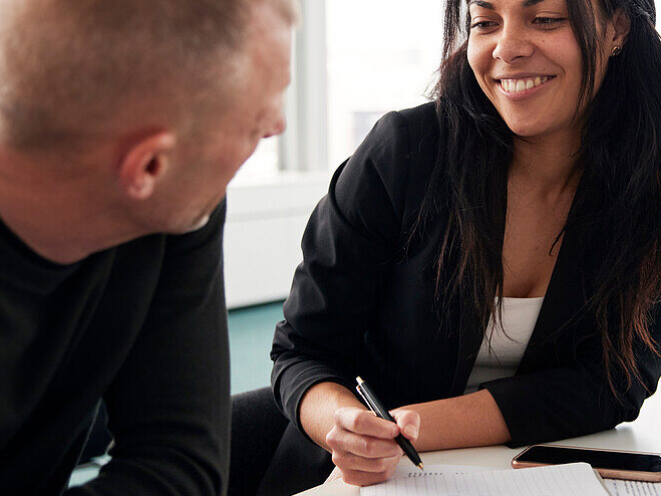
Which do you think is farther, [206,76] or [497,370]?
[497,370]

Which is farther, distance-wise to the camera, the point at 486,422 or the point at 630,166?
the point at 630,166

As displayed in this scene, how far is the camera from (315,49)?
6254 mm

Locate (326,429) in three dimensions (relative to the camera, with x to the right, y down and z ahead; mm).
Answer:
(-5, 235, 1369)

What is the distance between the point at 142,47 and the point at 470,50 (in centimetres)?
93

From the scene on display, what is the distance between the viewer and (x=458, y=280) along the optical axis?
153 cm

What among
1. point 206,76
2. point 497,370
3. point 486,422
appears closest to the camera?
point 206,76

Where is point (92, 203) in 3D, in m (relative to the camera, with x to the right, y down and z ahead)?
(-0.20, -0.04, 0.88)

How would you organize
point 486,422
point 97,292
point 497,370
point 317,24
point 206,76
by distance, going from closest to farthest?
point 206,76 → point 97,292 → point 486,422 → point 497,370 → point 317,24

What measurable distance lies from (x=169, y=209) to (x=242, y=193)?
186 inches

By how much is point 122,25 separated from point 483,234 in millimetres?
873

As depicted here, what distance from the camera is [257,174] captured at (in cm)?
628

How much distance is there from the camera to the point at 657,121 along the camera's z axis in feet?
5.37

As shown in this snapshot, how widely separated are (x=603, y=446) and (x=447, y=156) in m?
0.51

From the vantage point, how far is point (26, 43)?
808 millimetres

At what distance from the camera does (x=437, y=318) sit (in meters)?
1.55

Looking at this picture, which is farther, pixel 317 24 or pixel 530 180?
pixel 317 24

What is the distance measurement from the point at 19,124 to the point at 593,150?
1021mm

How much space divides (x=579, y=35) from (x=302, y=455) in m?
0.75

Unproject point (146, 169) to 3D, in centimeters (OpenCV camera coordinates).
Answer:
(-15, -6, 85)

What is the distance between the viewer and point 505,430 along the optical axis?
1.34 m

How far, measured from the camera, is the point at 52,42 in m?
0.80

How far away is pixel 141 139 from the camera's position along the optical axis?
0.83m
